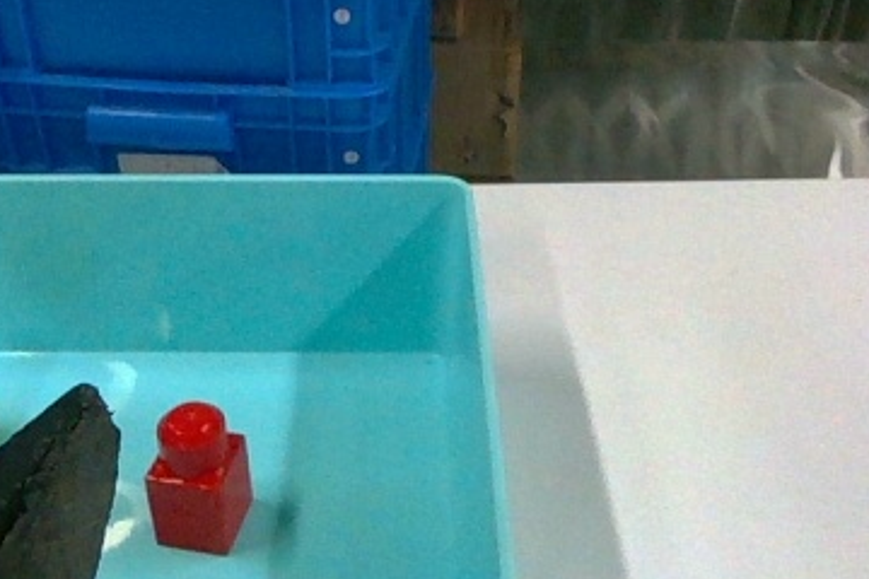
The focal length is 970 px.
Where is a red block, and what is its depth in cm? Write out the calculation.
Pixel: (201, 478)
Opposite edges: (199, 404), (199, 548)
Span in the image = 548 − 404 = 144 px
Physical span ≈ 5.9 cm
Distance from the camera = focal length × physical span / span in the image = 970 × 5.9 / 144 = 39.7 cm
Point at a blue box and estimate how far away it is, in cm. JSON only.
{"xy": [315, 305], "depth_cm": 47.8}
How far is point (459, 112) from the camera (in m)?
1.135
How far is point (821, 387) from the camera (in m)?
0.484
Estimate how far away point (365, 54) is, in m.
0.661
